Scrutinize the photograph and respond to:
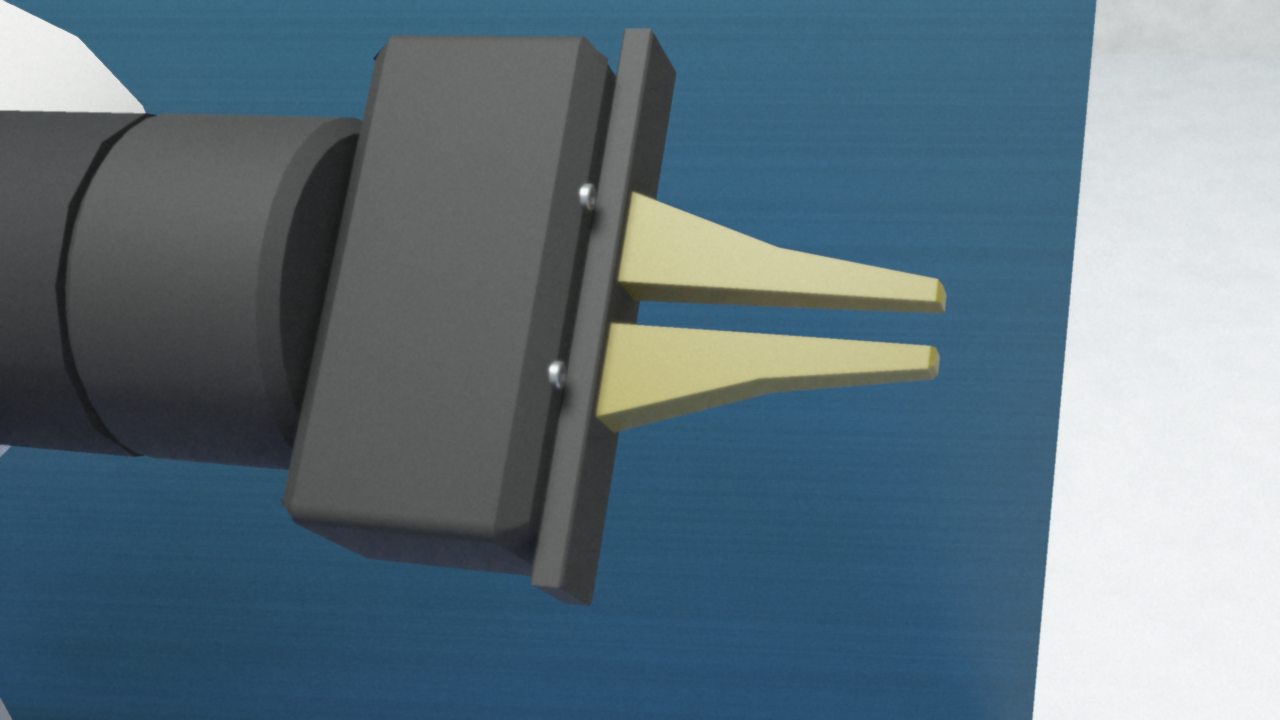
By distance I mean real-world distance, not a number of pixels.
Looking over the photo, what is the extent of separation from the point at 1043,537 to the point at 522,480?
0.406 m

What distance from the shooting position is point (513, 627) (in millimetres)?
728

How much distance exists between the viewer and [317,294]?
333mm

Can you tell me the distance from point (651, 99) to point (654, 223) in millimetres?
27

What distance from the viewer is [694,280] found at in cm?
32.6

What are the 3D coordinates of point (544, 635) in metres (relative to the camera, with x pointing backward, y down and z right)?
(-0.728, 0.112, -0.039)

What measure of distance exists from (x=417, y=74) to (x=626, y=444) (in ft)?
1.148

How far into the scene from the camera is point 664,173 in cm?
61.9

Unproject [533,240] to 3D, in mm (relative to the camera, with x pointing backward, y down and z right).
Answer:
(-322, -21, -19)

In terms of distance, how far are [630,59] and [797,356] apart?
0.067 metres

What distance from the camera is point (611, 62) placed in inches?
23.67

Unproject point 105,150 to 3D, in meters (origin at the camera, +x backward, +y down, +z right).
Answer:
(-0.343, -0.040, -0.102)

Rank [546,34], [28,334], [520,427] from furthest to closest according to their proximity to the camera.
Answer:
[546,34] → [28,334] → [520,427]

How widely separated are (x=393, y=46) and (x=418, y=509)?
3.63 inches

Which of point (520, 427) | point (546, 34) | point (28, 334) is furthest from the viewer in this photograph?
point (546, 34)

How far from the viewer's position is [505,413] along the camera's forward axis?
313 millimetres

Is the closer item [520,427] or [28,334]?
[520,427]

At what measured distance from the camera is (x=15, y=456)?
714 mm

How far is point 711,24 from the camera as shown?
23.25 inches

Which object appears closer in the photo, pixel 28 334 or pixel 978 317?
pixel 28 334

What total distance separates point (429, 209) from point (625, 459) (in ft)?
1.175

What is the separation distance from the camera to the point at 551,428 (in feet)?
1.044

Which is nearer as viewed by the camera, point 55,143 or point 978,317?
point 55,143
